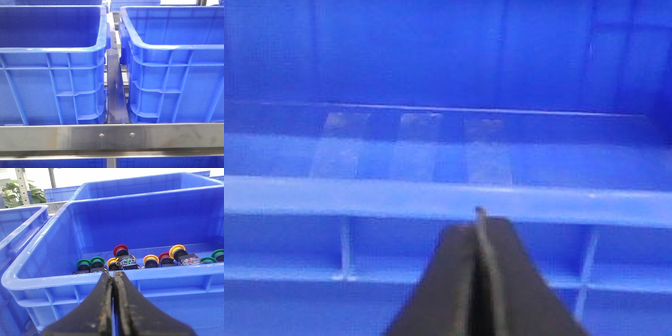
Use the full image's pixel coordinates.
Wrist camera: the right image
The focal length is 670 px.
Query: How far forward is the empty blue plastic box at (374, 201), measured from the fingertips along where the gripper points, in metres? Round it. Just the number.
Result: 0.05
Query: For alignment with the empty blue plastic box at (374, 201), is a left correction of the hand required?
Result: Yes.
